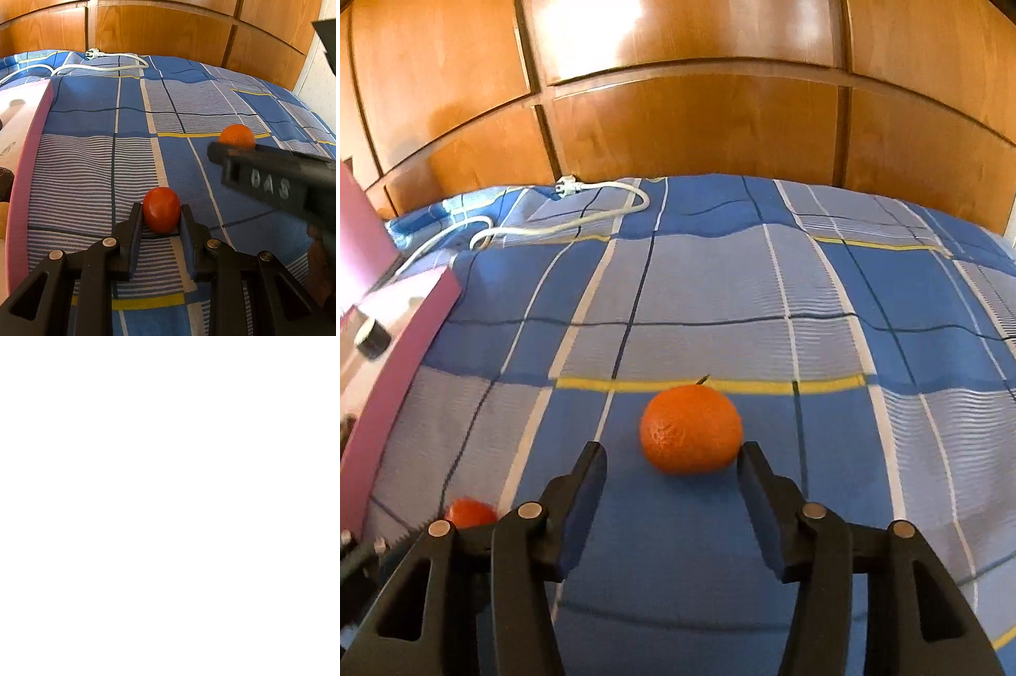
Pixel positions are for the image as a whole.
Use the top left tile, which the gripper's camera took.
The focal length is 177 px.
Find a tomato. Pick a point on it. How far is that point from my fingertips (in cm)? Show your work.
Where the fingertips would meet: at (159, 209), depth ≈ 13.1 cm
Tomato: at (161, 210), depth ≈ 10.4 cm
Ahead = object depth − fingertip depth = 10.4 − 13.1 = -2.7 cm
Right of the fingertips ≈ 0.1 cm
Down from the fingertips ≈ -0.6 cm
Distance = √(ahead² + right² + down²) = √((-2.7)² + 0.1² + (-0.6)²) = 2.8 cm
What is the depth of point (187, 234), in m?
0.085
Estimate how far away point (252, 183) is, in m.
0.070
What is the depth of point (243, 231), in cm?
11.6
